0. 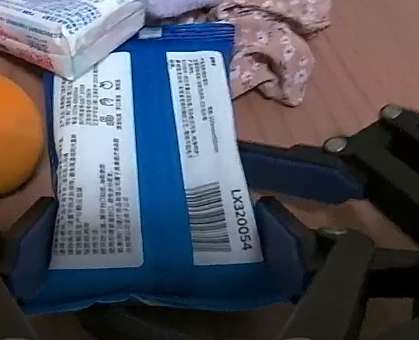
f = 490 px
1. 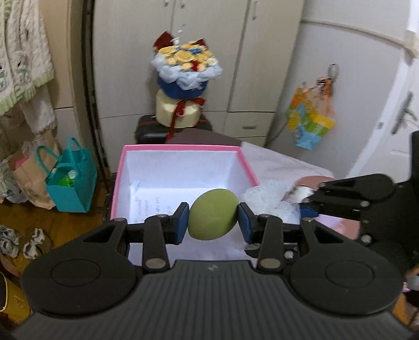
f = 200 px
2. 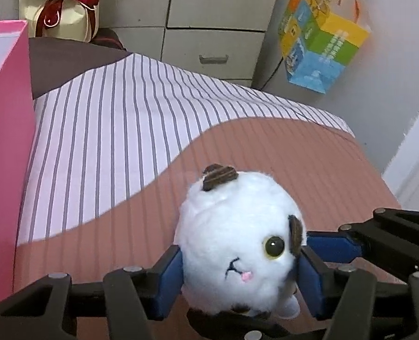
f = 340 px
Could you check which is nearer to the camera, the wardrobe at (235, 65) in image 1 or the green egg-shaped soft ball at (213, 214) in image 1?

Depth-wise, of the wardrobe at (235, 65) in image 1 and the green egg-shaped soft ball at (213, 214) in image 1, the nearer is the green egg-shaped soft ball.

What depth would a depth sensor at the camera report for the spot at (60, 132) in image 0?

The depth at the spot at (60, 132) in image 0 is 16.0 cm.

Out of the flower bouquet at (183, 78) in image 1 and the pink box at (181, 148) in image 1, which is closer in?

For the flower bouquet at (183, 78) in image 1 versus the pink box at (181, 148) in image 1, closer to the camera is the pink box.

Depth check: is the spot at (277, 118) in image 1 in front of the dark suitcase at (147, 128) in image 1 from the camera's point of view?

No

